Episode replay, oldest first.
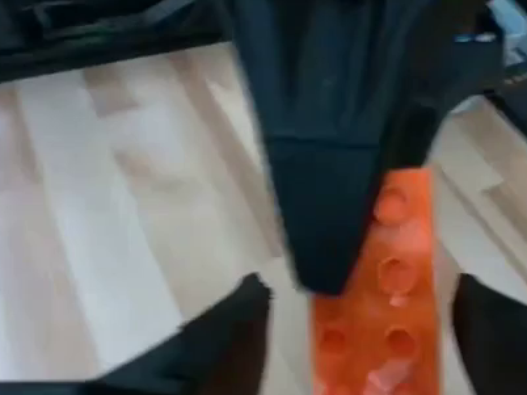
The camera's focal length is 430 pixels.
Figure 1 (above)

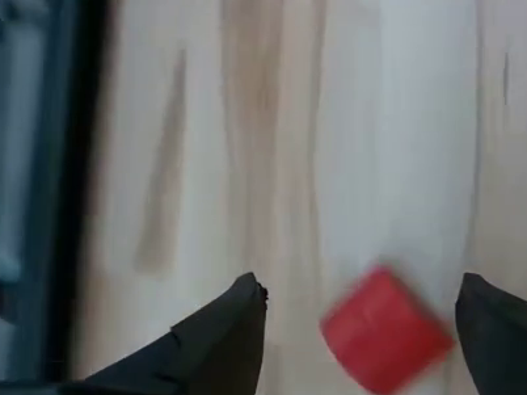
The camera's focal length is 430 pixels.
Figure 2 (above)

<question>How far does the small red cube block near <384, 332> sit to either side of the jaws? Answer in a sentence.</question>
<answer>The off-center distance of the small red cube block near <384, 332> from the gripper centerline is 0.3 inches right.</answer>
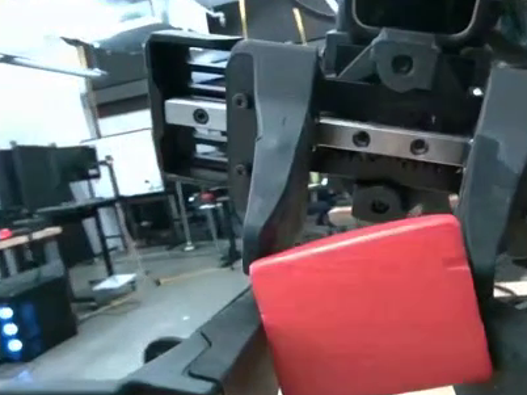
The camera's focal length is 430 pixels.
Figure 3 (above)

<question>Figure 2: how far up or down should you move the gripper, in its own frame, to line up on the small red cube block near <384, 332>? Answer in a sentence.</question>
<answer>In the eye-in-hand camera, the up/down gap between the gripper's aim and the small red cube block near <384, 332> is 0.5 inches down.</answer>
